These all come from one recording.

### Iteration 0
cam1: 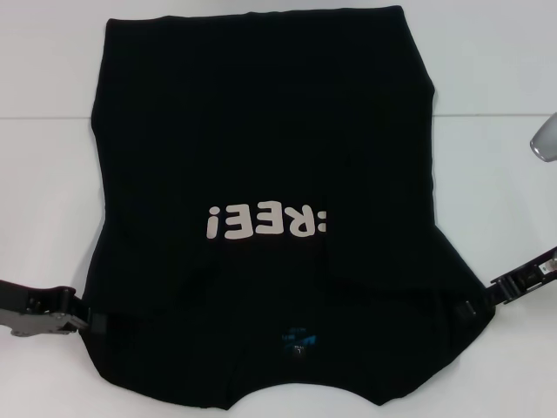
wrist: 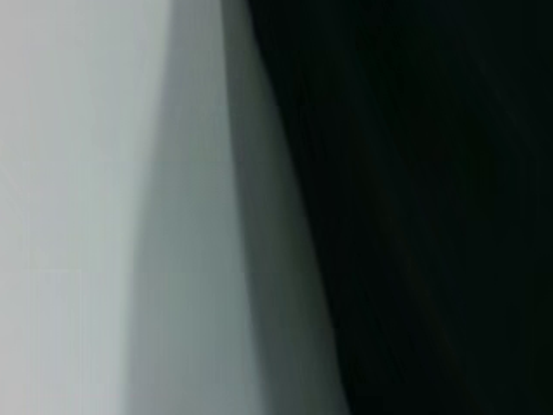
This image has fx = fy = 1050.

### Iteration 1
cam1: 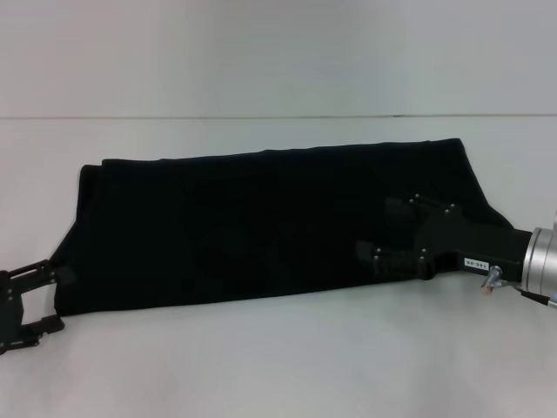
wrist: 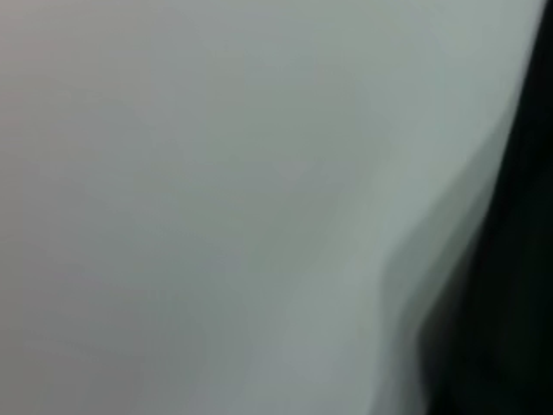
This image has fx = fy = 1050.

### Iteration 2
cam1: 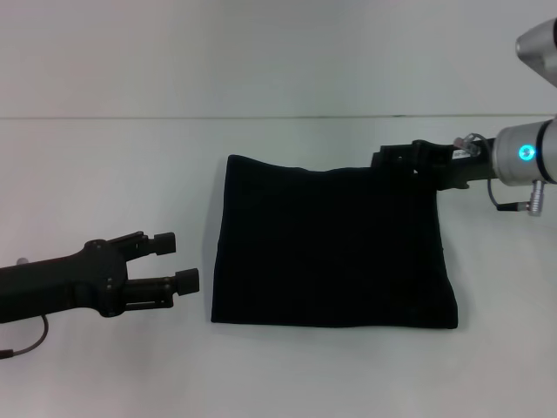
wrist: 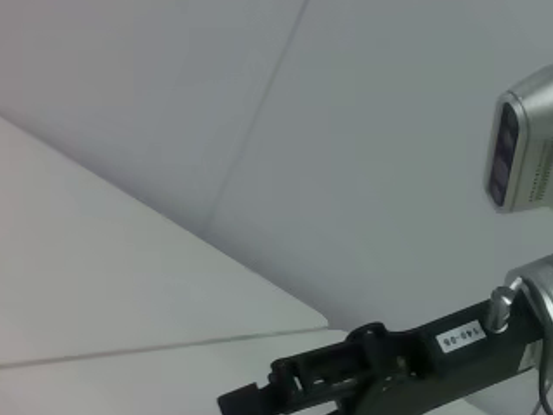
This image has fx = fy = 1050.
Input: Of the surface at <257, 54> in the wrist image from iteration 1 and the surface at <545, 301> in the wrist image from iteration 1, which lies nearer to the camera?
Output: The surface at <257, 54> in the wrist image from iteration 1
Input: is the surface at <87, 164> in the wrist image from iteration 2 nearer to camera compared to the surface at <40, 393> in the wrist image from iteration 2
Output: Nope
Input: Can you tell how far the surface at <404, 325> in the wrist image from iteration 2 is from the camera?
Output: 92.4 cm
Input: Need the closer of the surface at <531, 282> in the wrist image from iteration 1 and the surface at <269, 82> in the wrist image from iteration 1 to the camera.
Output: The surface at <269, 82> in the wrist image from iteration 1
